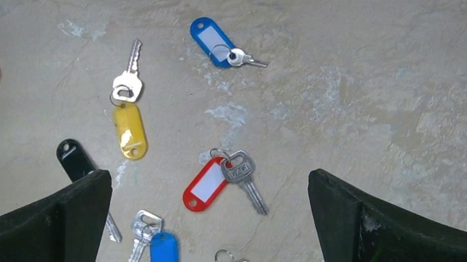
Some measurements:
(1) If this photo were rotated 180 degrees, which would then sit nearer the top edge, the blue-tag key near column 165, row 249 or the red-tagged key near column 208, row 183?
Solution: The blue-tag key
(2) If the red-tagged key near column 208, row 183 were knocked directly away from the yellow-tag key near column 126, row 119, would it slide toward the left or right edge of the picture?
Solution: Right
(3) If the photo were a map with north at the top, would the blue-tag key near column 165, row 249 be north of the yellow-tag key near column 126, row 119?
Solution: No
(4) Working rightmost-first in the camera view, which should be grasped before the other, the red-tagged key near column 208, row 183 or the yellow-tag key near column 126, row 119?
Solution: The red-tagged key
